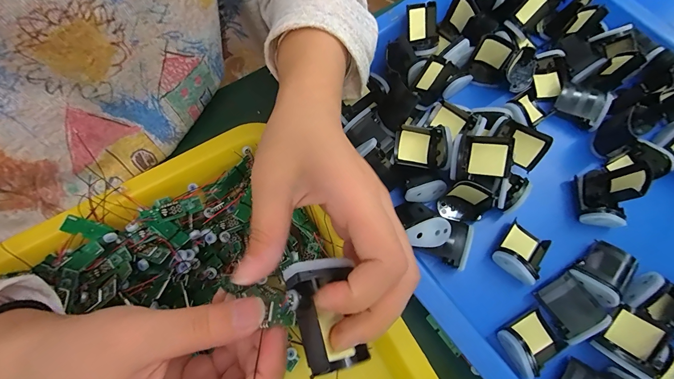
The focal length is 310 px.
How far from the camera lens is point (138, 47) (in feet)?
0.685

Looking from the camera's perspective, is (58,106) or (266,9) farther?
(266,9)

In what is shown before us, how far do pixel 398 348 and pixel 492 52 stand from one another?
264 millimetres

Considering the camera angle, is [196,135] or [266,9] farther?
[196,135]

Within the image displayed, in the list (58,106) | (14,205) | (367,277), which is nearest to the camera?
(367,277)

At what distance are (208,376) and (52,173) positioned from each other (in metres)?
0.180

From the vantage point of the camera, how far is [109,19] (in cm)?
18.5

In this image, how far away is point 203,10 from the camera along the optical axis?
0.229 meters

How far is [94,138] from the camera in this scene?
226mm

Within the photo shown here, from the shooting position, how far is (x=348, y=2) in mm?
238

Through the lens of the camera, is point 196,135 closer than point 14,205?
No

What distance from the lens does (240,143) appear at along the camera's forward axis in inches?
10.01

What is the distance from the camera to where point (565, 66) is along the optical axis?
0.298 metres

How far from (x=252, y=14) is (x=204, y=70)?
6.8 cm

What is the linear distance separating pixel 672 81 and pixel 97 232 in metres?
0.476

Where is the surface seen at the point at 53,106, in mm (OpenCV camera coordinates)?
(-174, -51, 193)

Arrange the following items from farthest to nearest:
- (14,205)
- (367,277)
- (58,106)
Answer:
(14,205)
(58,106)
(367,277)

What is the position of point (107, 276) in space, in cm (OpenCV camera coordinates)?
(-16.4, 6.2, 22.6)

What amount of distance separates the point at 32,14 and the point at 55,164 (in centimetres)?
10.5

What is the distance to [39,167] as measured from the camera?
0.207 meters

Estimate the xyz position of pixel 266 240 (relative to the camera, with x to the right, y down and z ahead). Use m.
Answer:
(-0.033, 0.023, 0.146)

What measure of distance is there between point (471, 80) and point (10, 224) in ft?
1.302

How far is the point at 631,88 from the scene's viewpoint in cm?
30.1
